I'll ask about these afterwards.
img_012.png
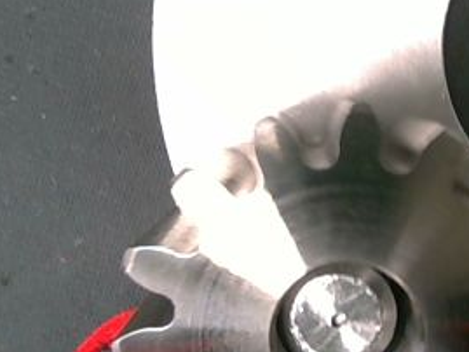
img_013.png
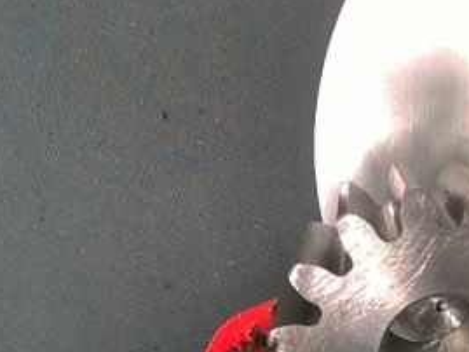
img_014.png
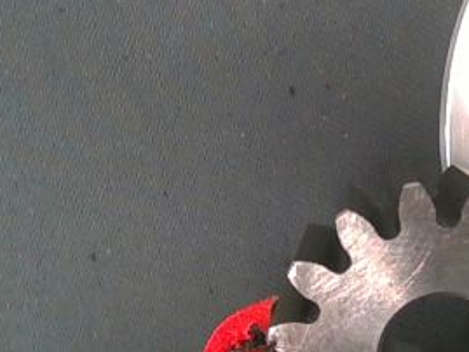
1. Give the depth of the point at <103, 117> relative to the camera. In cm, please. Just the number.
14.1
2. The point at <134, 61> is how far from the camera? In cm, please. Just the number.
13.9
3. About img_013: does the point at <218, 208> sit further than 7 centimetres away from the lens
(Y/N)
Y
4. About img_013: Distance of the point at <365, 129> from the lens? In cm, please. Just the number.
12.9
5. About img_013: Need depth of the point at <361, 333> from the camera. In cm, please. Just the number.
7.7
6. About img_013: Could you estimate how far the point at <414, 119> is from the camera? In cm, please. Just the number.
12.7
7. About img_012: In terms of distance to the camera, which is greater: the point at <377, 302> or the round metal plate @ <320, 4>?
round metal plate @ <320, 4>
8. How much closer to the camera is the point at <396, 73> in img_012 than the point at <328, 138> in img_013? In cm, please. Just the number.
2.5
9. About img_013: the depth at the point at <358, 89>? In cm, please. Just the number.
12.8
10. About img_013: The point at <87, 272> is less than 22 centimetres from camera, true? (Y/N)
Y
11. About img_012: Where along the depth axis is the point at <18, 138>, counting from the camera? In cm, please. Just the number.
12.0
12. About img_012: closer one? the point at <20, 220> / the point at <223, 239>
point at <223, 239>
